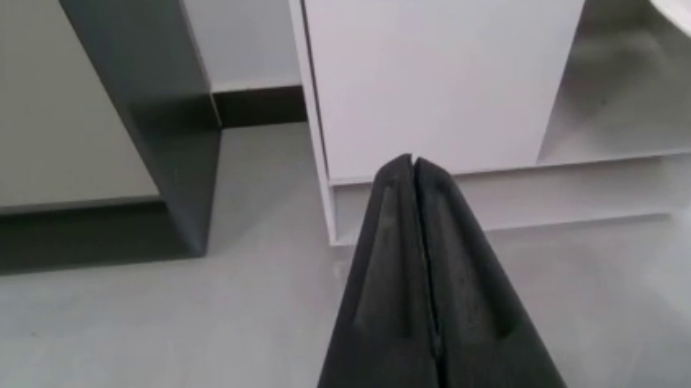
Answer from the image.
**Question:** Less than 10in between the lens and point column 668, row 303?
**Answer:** No.

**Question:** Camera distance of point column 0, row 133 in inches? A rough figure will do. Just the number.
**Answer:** 21

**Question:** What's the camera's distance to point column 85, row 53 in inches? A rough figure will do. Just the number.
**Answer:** 19

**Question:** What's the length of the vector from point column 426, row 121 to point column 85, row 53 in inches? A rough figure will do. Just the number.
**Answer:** 13

